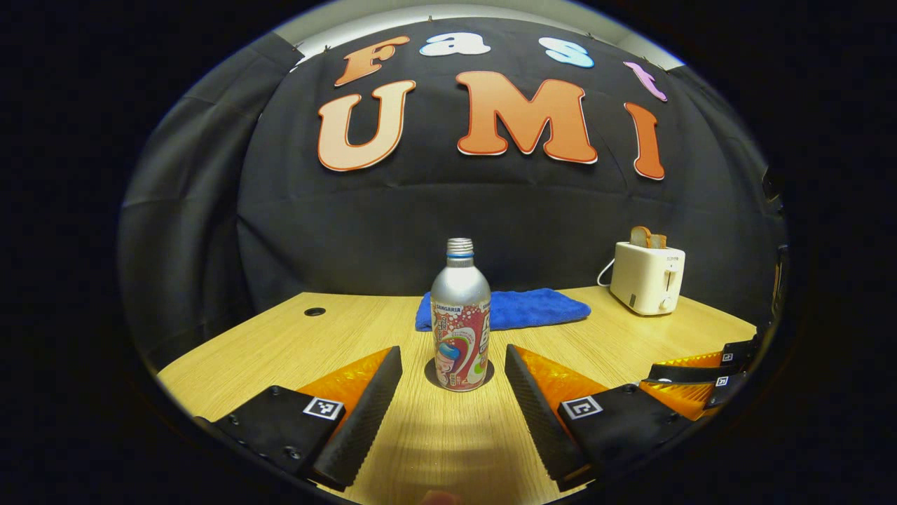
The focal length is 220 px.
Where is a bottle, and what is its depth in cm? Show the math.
Location: (459, 292)
Edges: (431, 314), (489, 314)
Size in pixels = 489 − 431 = 58 px
True size ≈ 5.3 cm
Distance from the camera = focal length × true size ÷ size in pixels = 220 × 5.3 ÷ 58 = 20.1 cm
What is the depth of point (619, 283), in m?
0.434
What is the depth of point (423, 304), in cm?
43.3
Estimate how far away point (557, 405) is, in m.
0.072
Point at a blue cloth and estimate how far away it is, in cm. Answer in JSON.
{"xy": [540, 307], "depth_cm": 39.7}
